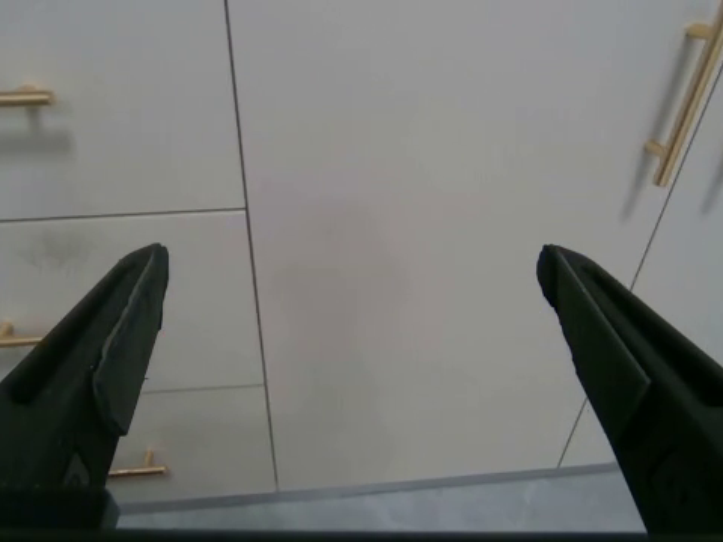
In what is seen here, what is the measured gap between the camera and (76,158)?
38.7 centimetres

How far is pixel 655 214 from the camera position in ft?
1.75

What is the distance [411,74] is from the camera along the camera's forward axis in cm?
39.5

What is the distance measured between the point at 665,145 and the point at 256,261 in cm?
39.9

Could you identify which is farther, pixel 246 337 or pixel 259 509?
pixel 259 509

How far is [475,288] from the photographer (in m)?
0.54

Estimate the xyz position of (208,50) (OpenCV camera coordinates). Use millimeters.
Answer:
(-114, -165, 358)

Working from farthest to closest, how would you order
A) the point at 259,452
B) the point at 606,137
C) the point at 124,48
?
the point at 259,452 > the point at 606,137 > the point at 124,48

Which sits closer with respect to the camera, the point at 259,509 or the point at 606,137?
the point at 606,137

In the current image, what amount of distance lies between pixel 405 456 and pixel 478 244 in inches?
14.22

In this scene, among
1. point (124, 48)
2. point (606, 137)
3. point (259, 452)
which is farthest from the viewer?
point (259, 452)

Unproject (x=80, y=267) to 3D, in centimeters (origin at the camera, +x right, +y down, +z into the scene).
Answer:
(-26.5, -0.3, 44.4)

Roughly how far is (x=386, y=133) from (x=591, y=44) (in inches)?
6.89

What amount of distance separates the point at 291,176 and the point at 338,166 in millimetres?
42

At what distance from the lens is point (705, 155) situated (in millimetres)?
497

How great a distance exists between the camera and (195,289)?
1.572ft

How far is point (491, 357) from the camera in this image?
0.61 meters

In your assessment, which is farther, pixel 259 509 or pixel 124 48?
pixel 259 509

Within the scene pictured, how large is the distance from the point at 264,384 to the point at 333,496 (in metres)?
0.31

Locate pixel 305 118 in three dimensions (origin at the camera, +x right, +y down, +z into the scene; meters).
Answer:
(-0.047, -0.125, 0.400)

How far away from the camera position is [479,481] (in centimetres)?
81.3

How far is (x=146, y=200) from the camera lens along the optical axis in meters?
0.42

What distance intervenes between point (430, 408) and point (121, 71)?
0.52 metres
